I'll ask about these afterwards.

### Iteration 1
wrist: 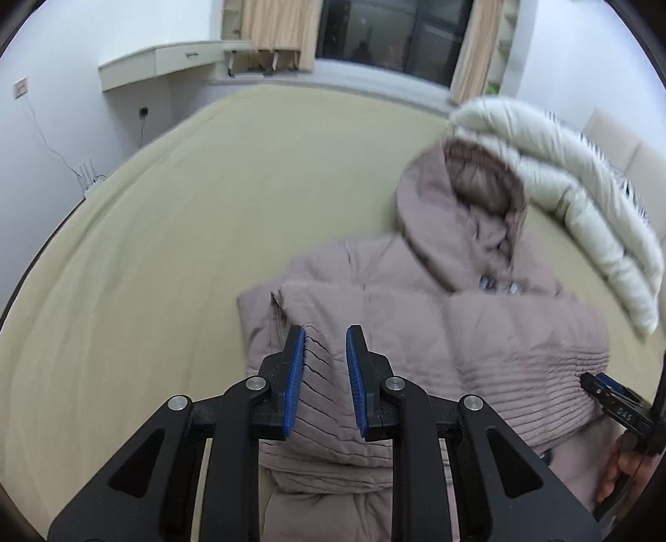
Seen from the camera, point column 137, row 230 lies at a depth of 10.6 inches.
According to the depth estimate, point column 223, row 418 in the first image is 2.3 inches from the camera.
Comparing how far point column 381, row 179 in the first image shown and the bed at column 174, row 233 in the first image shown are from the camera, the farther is point column 381, row 179 in the first image shown.

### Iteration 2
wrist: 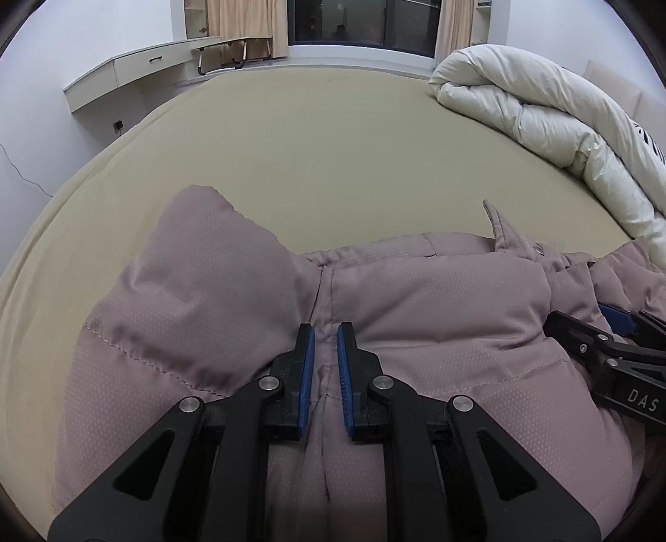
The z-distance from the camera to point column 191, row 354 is 3.5 inches.

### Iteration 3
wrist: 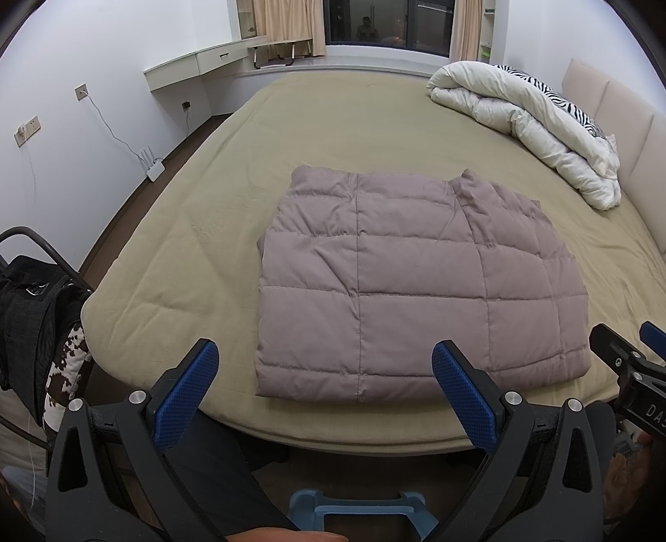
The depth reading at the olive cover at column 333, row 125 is 22.5 inches.
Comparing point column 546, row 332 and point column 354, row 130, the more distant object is point column 354, row 130.
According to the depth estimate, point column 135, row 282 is 10.9 inches from the camera.
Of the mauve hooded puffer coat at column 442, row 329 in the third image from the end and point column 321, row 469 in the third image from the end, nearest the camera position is point column 321, row 469 in the third image from the end.
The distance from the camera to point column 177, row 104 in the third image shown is 57.2 inches.
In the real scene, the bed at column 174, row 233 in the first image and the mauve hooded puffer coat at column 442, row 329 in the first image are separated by 12.2 inches, point to point.
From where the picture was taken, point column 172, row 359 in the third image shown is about 8.8 inches away.
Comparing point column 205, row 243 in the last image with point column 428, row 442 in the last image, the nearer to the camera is point column 428, row 442 in the last image.
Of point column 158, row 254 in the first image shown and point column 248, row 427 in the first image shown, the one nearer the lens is point column 248, row 427 in the first image shown.
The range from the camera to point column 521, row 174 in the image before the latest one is 13.6 inches.
